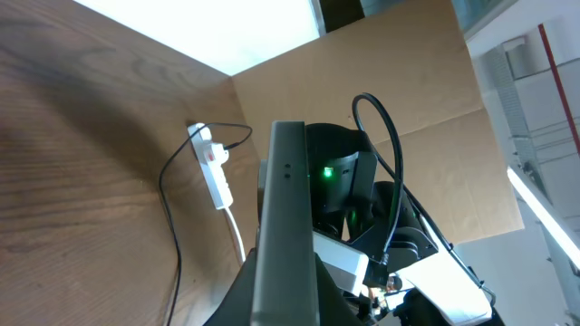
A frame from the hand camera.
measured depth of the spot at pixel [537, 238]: 315.0 centimetres
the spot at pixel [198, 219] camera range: 61.0 centimetres
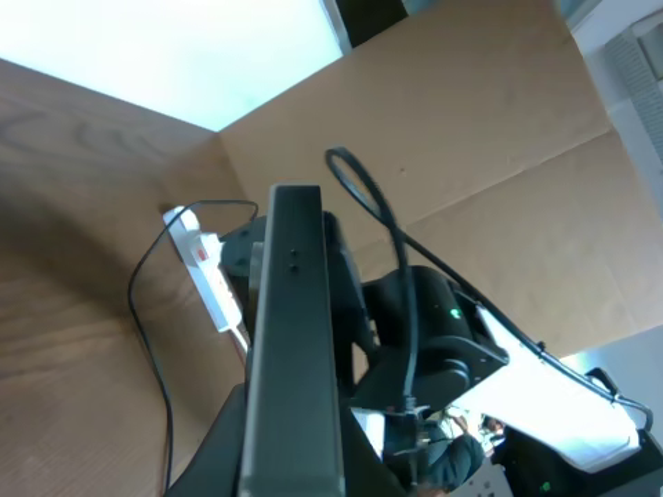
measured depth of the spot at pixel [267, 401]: 7.1 centimetres
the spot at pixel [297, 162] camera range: 106.1 centimetres
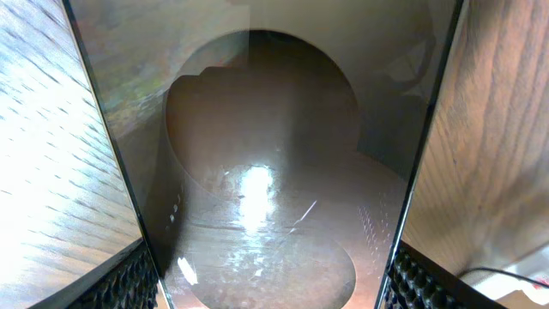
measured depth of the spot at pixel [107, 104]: 6.8 centimetres
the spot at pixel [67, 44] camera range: 6.8 centimetres
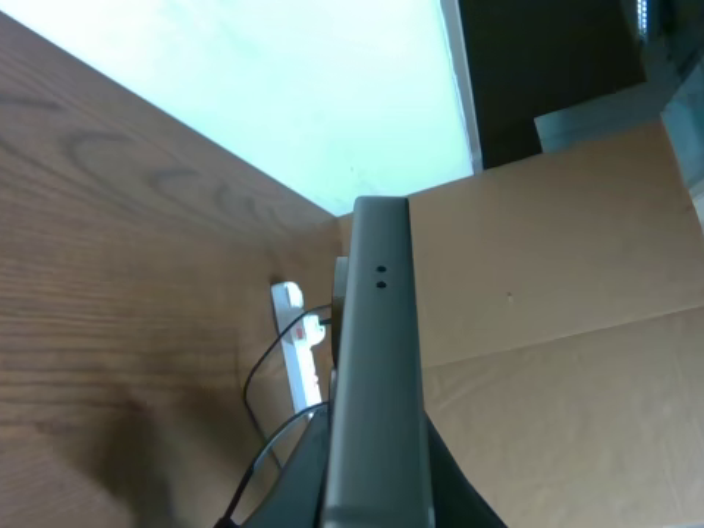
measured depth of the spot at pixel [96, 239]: 45.2 centimetres
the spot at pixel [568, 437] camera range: 96.5 centimetres
